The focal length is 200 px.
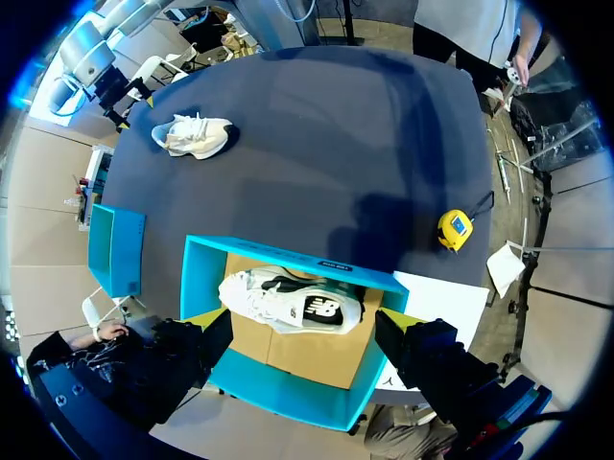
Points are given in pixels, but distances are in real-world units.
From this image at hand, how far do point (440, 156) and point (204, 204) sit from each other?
0.589m

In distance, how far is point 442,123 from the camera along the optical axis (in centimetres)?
35.0

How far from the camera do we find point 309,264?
298 millimetres

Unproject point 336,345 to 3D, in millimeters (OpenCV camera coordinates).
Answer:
(66, 237, 384)

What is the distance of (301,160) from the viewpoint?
0.427 m

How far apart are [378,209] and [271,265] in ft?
0.805

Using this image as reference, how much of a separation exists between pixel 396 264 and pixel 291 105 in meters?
0.449

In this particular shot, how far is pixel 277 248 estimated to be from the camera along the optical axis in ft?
1.386

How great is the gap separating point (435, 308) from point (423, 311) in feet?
0.092

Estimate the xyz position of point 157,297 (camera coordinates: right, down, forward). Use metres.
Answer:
(-0.498, 0.213, 0.529)

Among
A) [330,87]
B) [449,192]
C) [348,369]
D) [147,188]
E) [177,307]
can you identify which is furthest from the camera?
[147,188]

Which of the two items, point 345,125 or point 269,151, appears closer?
point 345,125

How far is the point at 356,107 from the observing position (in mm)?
402

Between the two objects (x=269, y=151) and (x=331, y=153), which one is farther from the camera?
(x=269, y=151)

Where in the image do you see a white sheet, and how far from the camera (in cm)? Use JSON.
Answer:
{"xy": [446, 298], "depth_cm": 33.6}

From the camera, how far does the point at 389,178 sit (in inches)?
14.97

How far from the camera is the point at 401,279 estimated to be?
362 mm

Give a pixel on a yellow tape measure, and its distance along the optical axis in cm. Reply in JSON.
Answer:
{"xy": [456, 231], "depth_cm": 29.7}

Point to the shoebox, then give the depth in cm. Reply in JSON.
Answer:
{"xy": [289, 393], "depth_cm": 33.2}

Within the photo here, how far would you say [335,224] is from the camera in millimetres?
403
